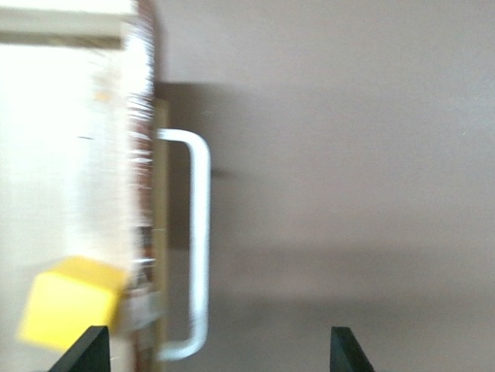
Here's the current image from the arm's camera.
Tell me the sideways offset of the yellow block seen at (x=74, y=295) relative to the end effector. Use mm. left: 103 millimeters
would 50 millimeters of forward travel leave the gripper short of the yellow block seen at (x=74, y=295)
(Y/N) Y
